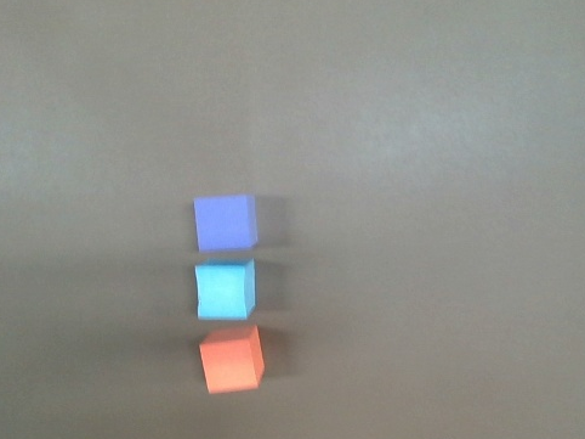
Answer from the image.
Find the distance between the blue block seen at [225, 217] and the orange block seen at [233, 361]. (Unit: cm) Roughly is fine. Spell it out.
seventeen centimetres
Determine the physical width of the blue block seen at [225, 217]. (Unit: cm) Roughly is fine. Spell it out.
seven centimetres
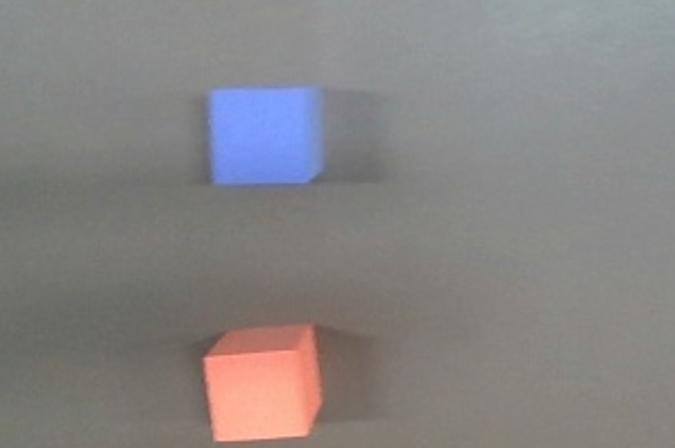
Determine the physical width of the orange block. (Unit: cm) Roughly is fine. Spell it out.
seven centimetres
